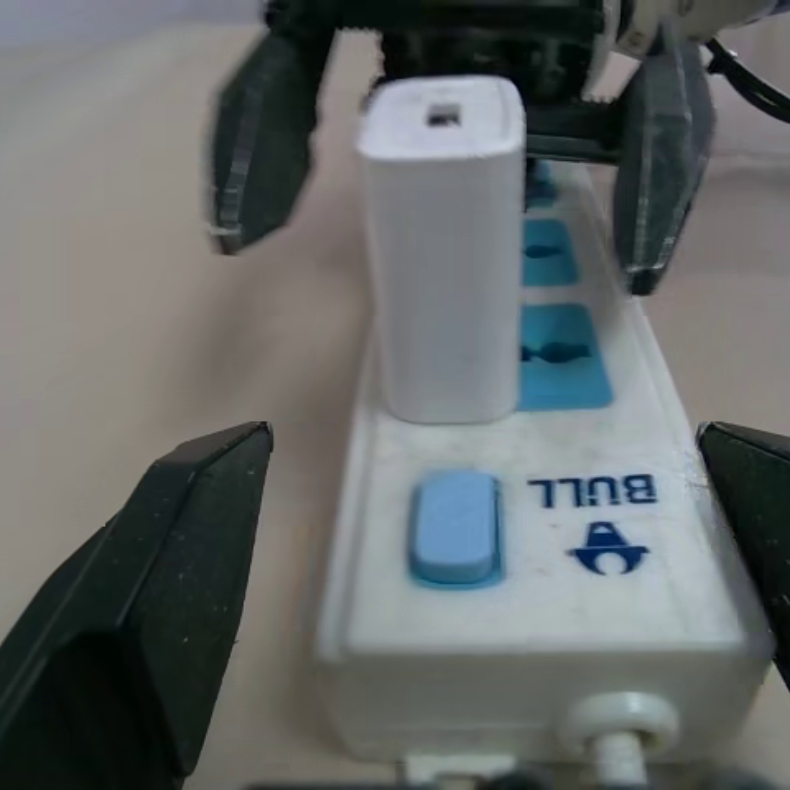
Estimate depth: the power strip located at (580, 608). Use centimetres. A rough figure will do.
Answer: 8 cm.
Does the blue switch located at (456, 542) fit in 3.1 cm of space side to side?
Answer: Yes.
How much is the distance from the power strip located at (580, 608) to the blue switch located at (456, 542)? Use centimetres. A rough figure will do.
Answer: 2 cm.
